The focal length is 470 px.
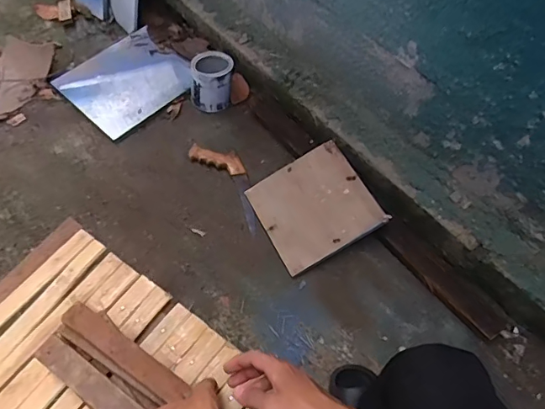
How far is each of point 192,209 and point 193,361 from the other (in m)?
0.60

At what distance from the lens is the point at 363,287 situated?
104.2 cm

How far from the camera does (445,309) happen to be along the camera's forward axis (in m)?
1.00

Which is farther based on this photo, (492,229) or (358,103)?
(358,103)

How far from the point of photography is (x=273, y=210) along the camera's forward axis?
1.10 meters

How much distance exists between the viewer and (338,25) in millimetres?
1012

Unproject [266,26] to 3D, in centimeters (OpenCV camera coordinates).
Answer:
(-1.7, -47.2, 124.5)

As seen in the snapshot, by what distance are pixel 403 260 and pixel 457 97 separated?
1.246 ft

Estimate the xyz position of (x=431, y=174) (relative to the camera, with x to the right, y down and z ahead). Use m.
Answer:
(0.355, -0.066, 1.045)

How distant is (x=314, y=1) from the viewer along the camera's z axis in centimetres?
103.0

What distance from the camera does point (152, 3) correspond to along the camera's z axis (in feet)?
4.90

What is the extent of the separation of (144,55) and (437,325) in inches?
42.62

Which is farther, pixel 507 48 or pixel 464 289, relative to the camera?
pixel 464 289

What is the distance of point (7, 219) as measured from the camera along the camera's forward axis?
1.15 meters

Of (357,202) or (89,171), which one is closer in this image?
(357,202)

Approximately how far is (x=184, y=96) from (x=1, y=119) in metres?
0.51

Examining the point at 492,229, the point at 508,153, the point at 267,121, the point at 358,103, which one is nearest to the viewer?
the point at 508,153

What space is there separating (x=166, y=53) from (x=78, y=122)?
318 millimetres

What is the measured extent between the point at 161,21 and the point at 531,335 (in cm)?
133.1

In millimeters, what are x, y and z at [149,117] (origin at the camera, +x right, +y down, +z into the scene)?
(-338, -239, 1288)

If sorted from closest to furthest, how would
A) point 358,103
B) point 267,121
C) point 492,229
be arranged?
point 492,229
point 358,103
point 267,121

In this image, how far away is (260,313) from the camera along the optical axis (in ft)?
3.31

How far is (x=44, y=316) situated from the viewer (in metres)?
0.62
